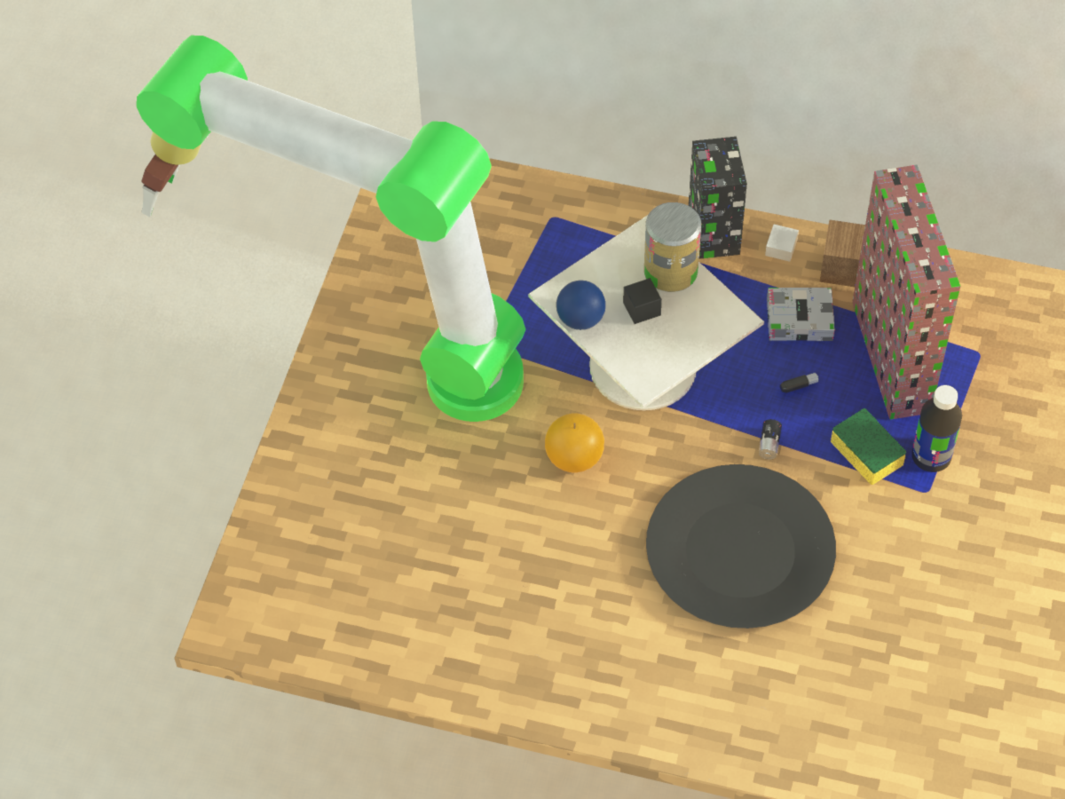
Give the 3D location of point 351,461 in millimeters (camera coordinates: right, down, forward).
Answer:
(-249, 85, 3116)

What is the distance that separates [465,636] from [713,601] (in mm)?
328

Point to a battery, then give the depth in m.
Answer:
(769, 439), 3.093 m

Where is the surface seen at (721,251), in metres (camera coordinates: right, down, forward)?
(0.275, -0.214, 3.293)

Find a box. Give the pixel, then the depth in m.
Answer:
(800,313), 3.209 m

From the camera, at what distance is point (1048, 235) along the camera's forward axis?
3.553 m

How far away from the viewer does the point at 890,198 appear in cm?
298.3

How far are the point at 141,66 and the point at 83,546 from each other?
108.6cm

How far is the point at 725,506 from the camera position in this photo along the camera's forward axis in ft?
10.044

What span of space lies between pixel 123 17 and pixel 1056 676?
245.1 cm

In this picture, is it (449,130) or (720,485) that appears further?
(720,485)

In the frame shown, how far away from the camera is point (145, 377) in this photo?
13.206 feet

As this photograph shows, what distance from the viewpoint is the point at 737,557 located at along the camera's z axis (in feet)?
9.896

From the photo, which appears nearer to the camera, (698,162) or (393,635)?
(393,635)

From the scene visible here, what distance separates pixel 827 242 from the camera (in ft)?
10.610

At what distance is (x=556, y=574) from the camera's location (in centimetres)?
301.1

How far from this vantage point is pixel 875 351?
315.9 cm

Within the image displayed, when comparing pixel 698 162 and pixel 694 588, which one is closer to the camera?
pixel 694 588

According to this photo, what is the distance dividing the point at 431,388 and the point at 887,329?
2.063ft
